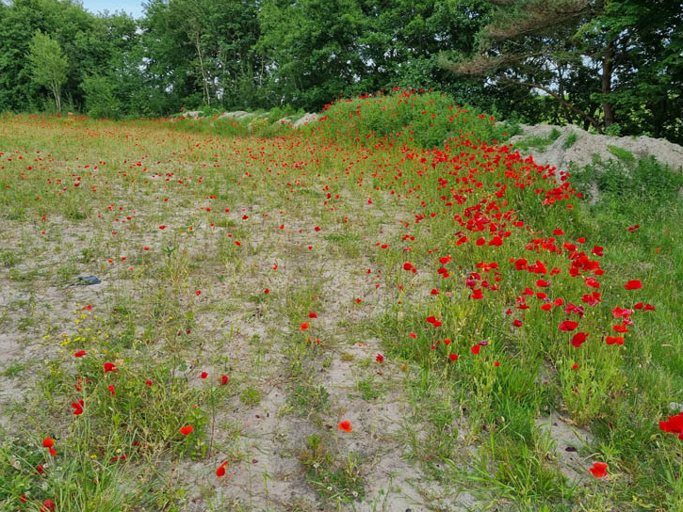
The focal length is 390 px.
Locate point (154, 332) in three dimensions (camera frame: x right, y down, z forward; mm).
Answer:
(-1532, 625, 3239)

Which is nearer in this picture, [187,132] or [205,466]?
[205,466]

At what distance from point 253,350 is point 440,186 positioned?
14.7ft

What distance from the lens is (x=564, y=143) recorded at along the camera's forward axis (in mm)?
7600

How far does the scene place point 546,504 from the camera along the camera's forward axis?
1.84 metres

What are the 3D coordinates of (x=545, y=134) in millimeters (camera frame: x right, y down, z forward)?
(4687, -2801, 8881)

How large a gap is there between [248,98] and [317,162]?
2090 cm

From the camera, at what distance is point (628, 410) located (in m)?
2.30

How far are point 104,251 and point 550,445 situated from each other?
482 cm

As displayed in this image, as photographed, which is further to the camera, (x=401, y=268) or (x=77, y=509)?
(x=401, y=268)

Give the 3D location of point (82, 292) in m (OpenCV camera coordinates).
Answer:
(-2.49, 0.35, 3.81)

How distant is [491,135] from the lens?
9429 mm

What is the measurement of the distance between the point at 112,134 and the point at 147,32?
29934mm

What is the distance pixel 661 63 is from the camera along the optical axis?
32.1ft

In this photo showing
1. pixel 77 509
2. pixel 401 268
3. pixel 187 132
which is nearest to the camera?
pixel 77 509

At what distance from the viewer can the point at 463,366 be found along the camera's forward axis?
2.78m

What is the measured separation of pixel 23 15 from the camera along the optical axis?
107 ft

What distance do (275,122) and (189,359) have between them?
14.8 m

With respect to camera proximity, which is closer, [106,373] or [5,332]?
[106,373]

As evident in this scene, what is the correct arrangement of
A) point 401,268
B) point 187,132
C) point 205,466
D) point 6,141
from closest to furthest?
point 205,466 < point 401,268 < point 6,141 < point 187,132

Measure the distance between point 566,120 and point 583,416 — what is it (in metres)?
19.1

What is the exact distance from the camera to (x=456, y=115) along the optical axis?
32.9 feet

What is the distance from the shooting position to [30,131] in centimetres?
1434
